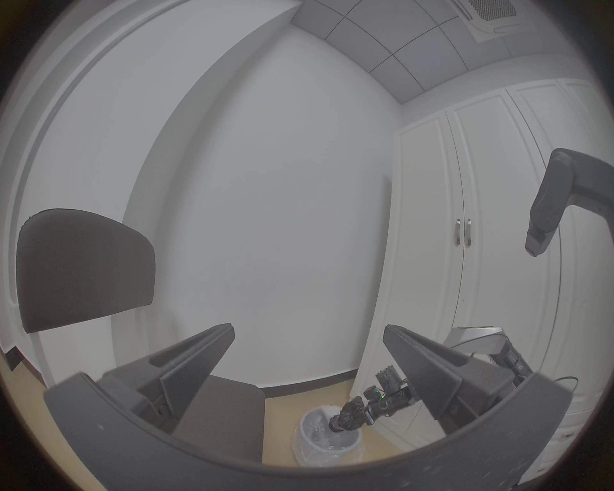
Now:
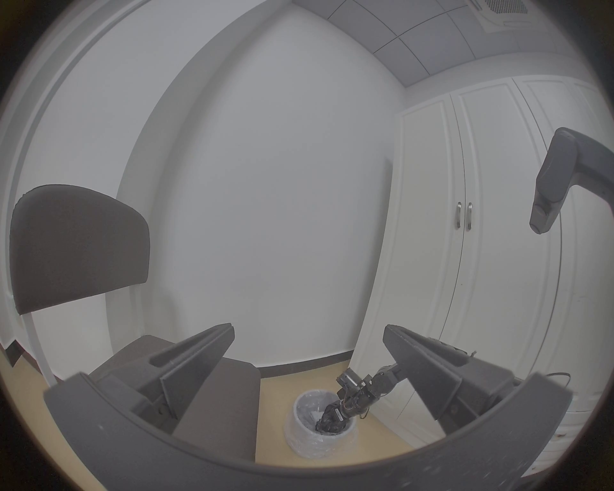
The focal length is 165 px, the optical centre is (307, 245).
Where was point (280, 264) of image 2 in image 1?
[283, 285]
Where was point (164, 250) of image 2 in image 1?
[169, 270]
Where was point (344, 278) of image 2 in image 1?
[347, 297]
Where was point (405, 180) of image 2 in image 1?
[404, 198]
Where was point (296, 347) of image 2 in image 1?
[300, 367]
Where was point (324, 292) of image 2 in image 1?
[327, 311]
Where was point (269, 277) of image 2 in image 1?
[272, 297]
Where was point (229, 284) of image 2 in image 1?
[233, 305]
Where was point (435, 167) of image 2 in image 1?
[432, 184]
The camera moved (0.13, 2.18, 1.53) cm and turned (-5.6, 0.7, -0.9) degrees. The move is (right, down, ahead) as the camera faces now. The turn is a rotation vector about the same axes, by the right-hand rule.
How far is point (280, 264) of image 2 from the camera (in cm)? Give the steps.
Same point in image 1: (283, 285)
Lens distortion: small
Without the rotation = (283, 285) rotated by (5.6, -0.7, 0.9) degrees = (281, 268)
Parallax in y = 268 - 264 = 4 px, too small to triangulate
Depth ~ 79.0 cm
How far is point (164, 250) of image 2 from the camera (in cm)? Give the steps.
Same point in image 1: (169, 270)
Lens distortion: too large to triangulate
Depth ~ 53.2 cm
